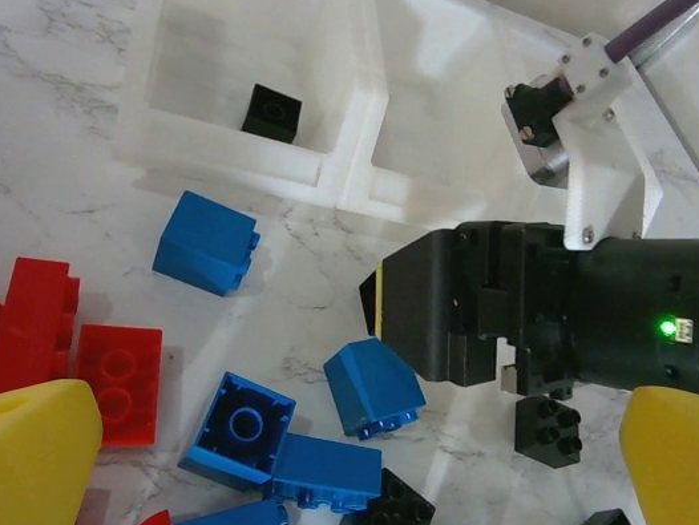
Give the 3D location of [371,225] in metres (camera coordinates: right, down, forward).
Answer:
(0.014, -0.024, 0.341)

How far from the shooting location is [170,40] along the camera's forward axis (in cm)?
34.3

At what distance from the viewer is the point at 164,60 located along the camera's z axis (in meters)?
0.331

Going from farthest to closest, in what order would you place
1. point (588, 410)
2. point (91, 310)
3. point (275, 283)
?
point (588, 410) → point (275, 283) → point (91, 310)

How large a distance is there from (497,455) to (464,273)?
147 millimetres

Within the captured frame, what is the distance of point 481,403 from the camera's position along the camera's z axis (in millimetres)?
308

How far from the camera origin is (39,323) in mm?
197

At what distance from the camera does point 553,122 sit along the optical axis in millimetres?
198

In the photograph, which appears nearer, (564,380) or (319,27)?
(564,380)

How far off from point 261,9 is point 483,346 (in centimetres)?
29.6

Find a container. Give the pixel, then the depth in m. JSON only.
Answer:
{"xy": [197, 59], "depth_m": 0.344}

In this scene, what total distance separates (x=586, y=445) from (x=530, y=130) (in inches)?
8.74

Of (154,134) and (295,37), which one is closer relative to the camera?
(154,134)

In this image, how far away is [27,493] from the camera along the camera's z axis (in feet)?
0.251

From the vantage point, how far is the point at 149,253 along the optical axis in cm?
26.5

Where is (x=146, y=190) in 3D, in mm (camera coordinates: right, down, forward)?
(-110, -39, 281)

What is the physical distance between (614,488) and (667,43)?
2.178ft

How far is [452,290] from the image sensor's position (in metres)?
0.200
